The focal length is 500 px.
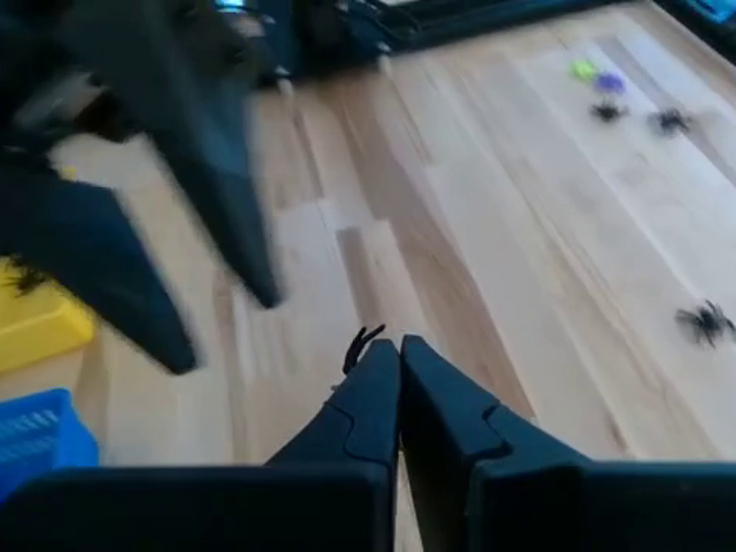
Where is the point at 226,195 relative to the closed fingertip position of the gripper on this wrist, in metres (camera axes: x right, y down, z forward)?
(-0.042, -0.038, 0.008)

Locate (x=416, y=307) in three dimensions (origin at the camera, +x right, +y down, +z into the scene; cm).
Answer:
(3.4, 2.2, 35.7)

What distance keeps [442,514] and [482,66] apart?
1.700ft

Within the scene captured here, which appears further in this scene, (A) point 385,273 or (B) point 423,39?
(B) point 423,39

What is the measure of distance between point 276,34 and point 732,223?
1.513 feet

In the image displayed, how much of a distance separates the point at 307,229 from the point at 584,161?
24.0cm

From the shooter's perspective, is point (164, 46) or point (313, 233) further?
point (313, 233)

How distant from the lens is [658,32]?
0.517 m

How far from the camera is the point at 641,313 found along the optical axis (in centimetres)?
33.9

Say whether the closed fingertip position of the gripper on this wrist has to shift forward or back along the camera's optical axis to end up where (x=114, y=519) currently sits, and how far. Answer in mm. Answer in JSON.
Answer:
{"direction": "back", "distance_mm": 75}

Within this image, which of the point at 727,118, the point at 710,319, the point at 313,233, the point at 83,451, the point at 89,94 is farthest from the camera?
the point at 727,118

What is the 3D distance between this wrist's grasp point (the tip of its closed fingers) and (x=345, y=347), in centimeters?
23.8

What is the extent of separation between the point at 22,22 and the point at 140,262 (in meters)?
0.063

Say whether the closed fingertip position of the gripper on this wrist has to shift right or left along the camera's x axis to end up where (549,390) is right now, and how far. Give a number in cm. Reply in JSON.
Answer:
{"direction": "right", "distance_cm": 10.6}

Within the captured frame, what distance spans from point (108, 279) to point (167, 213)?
33.3 cm

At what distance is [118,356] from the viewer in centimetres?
35.5

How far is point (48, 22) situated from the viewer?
116mm

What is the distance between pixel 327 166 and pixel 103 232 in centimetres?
32.7

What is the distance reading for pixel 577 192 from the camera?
1.329 ft

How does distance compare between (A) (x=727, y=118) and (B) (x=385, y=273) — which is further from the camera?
(A) (x=727, y=118)

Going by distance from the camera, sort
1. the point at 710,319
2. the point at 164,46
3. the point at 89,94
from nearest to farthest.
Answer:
1. the point at 164,46
2. the point at 89,94
3. the point at 710,319

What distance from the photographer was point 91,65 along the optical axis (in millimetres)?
108

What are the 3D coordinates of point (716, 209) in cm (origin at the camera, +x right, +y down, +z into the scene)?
(26.5, -5.1, 38.3)

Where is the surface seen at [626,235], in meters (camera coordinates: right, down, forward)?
(0.193, -0.030, 0.377)

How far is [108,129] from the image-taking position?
0.150 m

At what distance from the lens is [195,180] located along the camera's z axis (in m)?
0.117

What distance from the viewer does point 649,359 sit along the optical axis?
1.050ft
